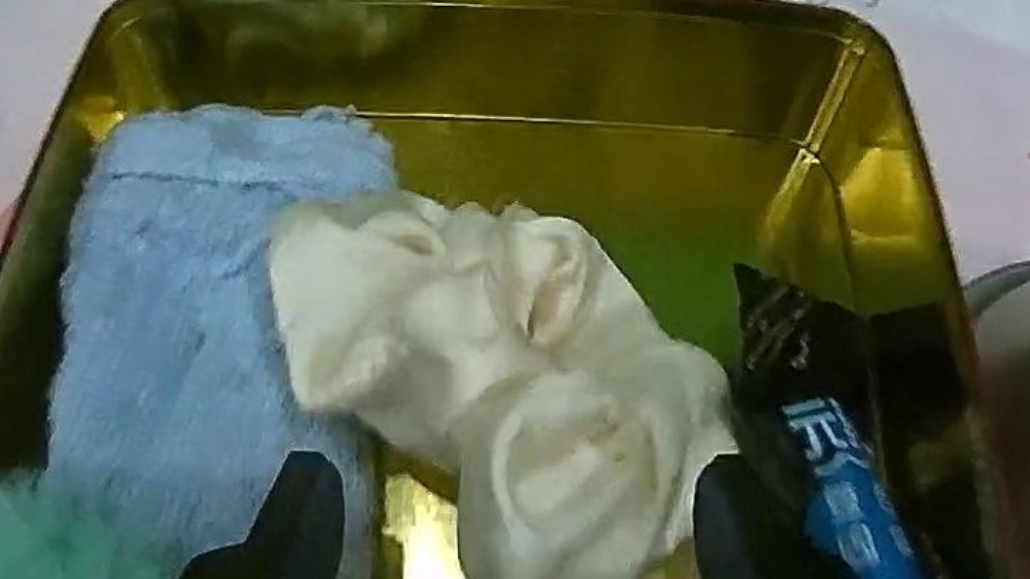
[request] Where along the depth axis is the blue cloth near (170,404), counting from the camera?
[reply] About 5.6 inches
[request] How far away does the white cloth near (495,347) sit from the point where this was shot?
[reply] About 5.3 inches
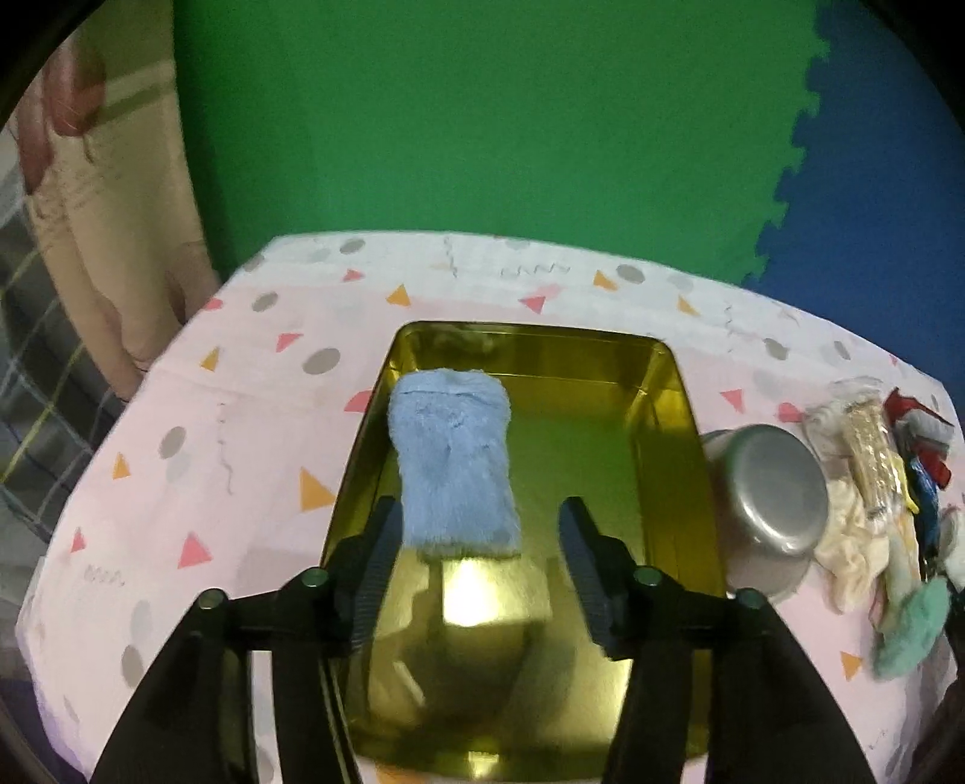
[request] Where along the depth axis is the blue cloth near (447,417), counting from the camera?
[reply] About 7.9 inches
[request] How far away does the gold tray sit from the point where this was shot?
[reply] About 5.8 inches
